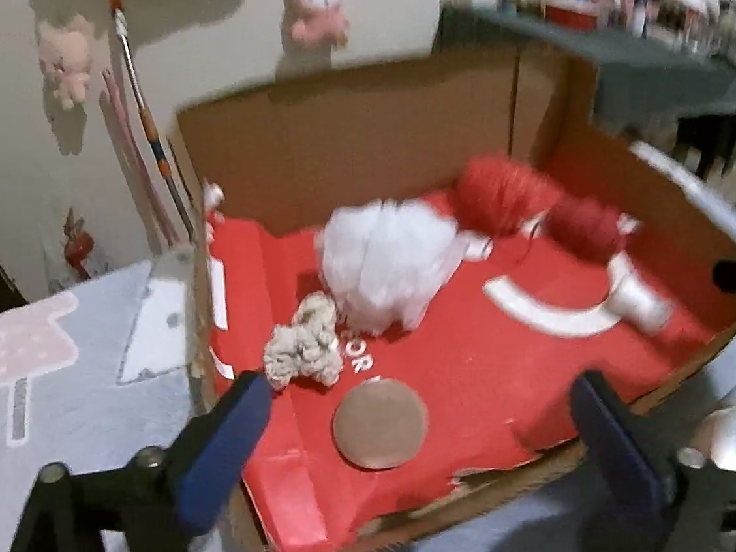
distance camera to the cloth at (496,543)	17.1 centimeters
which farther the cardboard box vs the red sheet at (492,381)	the cardboard box
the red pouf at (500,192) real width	7.3 centimeters
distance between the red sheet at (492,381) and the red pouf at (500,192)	15.0 centimeters
